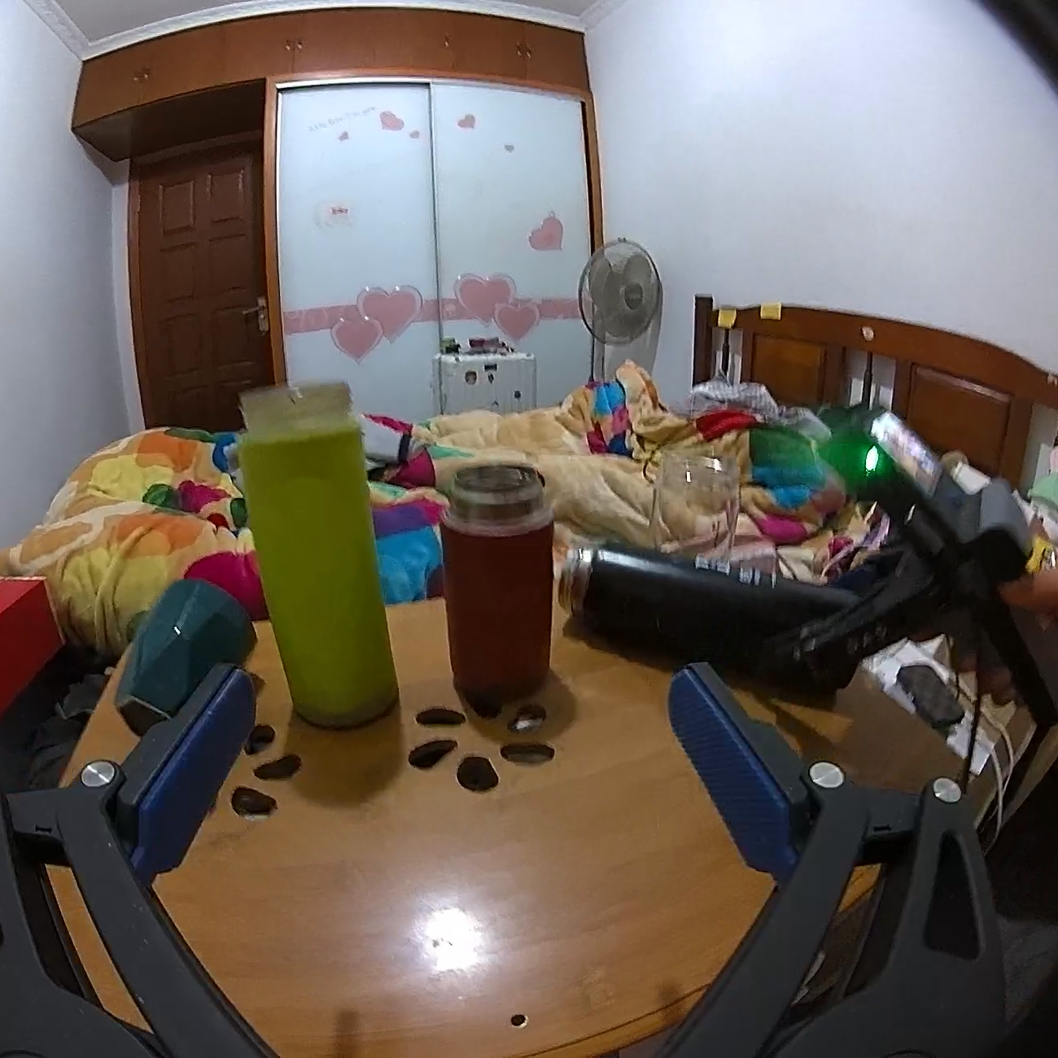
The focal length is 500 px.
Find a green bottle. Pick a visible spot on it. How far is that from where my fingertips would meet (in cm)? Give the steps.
Where the fingertips would meet: at (461, 656), depth ≈ 13.1 cm
Green bottle: at (302, 446), depth ≈ 20.7 cm
Forward = object depth − fingertip depth = 20.7 − 13.1 = 7.6 cm
Right of the fingertips ≈ -6.9 cm
Down from the fingertips ≈ -6.9 cm
Distance = √(forward² + right² + down²) = √(7.6² + (-6.9)² + (-6.9)²) = 12.4 cm
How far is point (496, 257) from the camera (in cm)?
206.1
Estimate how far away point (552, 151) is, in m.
1.894
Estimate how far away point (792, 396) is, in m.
1.236
